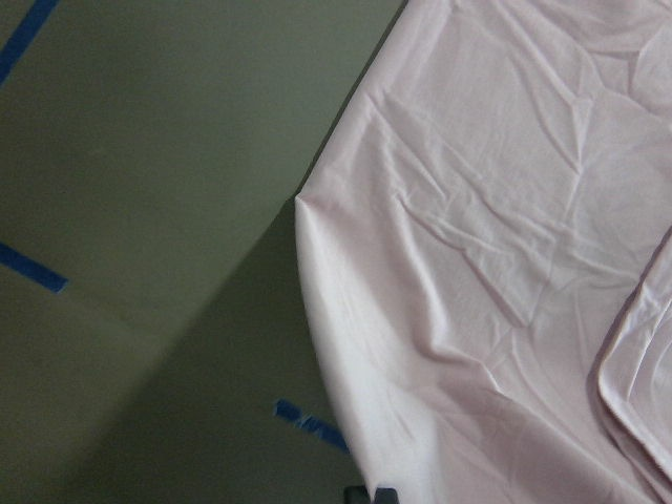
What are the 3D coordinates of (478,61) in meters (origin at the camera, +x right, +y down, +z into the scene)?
(0.093, -0.127, 0.321)

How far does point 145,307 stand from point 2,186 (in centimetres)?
10.2

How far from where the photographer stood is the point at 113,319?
0.285 metres

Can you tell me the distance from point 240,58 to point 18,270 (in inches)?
6.95

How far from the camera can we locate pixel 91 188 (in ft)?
0.917

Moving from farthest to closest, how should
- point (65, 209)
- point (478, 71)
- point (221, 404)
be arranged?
point (478, 71)
point (221, 404)
point (65, 209)

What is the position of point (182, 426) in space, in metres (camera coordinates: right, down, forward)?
(-0.093, 0.104, 0.294)

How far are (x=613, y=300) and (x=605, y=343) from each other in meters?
0.031

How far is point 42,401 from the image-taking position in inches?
10.93

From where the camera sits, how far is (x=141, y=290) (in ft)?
0.941

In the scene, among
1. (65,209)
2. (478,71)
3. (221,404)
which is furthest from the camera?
(478,71)

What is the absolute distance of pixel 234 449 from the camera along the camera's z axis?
0.986 ft

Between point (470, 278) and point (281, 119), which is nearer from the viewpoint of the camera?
point (281, 119)

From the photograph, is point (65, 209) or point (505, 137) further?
point (505, 137)

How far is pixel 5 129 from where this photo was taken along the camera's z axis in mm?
269

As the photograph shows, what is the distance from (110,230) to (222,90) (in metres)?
0.104

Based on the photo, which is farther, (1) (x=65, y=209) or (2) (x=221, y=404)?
(2) (x=221, y=404)

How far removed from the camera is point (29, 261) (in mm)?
275

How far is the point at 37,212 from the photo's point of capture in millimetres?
275

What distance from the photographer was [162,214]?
28.7 cm

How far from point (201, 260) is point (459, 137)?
181 millimetres

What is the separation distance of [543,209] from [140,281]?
260mm

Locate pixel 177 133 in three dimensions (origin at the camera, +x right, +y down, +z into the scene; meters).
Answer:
(-0.093, -0.071, 0.286)
